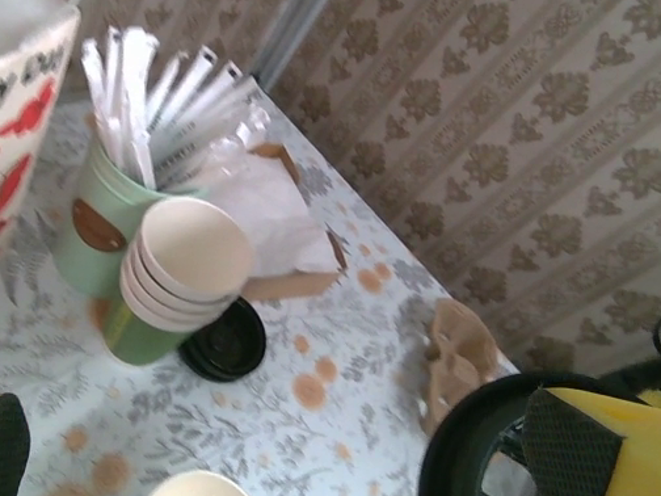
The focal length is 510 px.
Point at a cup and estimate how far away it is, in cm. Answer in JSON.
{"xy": [194, 249], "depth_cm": 43.1}
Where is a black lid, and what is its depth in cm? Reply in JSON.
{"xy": [226, 351], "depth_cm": 50.0}
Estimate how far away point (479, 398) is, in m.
0.167
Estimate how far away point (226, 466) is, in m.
0.448
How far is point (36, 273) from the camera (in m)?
0.470
